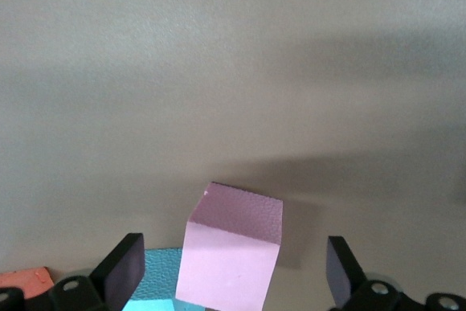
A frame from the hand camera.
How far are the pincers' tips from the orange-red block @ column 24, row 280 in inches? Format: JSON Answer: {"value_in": 9.1}
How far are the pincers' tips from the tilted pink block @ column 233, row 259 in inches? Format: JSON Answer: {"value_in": 1.4}
